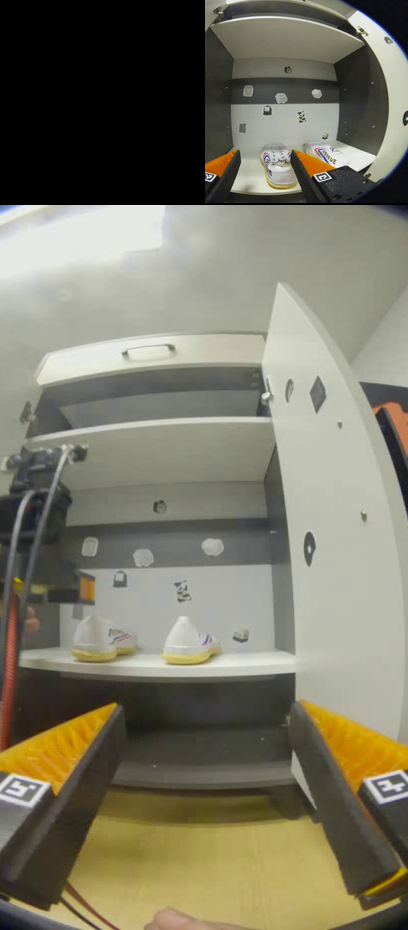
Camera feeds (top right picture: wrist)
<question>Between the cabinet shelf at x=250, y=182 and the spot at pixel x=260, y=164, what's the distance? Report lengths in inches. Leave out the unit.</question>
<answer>3.8</answer>
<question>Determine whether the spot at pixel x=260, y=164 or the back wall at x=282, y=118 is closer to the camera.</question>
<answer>spot at pixel x=260, y=164</answer>
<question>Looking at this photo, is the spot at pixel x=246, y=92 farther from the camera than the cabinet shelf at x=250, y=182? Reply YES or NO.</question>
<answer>YES</answer>
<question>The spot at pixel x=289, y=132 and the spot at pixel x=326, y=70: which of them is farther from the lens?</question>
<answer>spot at pixel x=326, y=70</answer>
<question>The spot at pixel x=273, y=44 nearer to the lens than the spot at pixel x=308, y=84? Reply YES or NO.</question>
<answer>YES</answer>
